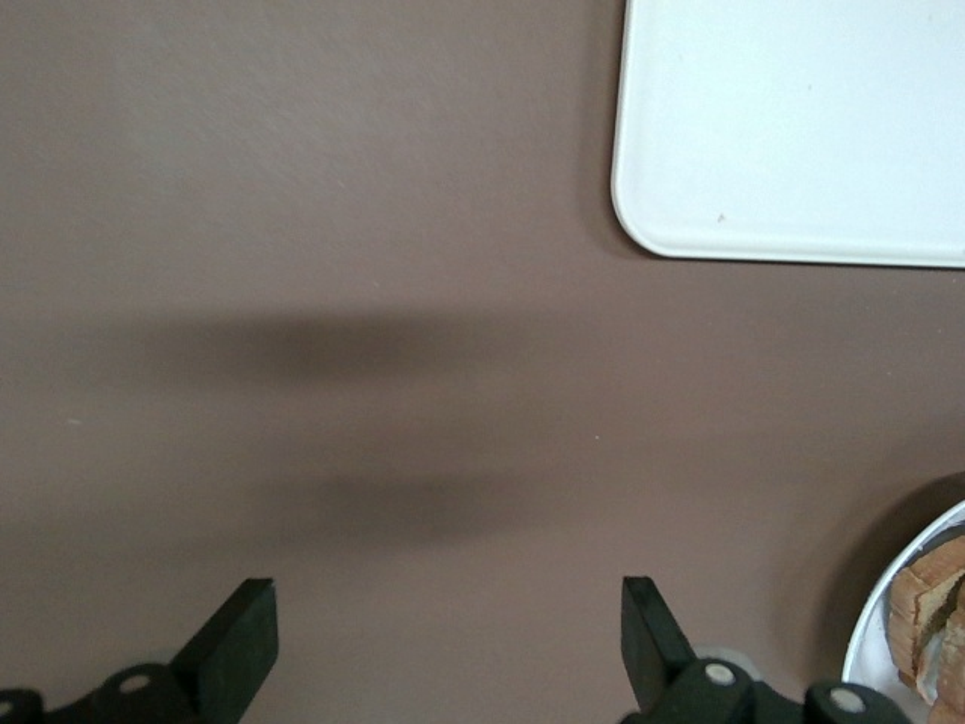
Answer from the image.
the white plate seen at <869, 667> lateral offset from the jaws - 26 cm to the right.
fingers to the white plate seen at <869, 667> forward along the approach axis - 21 cm.
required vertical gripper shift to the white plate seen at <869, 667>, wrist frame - 15 cm down.
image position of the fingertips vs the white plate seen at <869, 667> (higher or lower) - Higher.
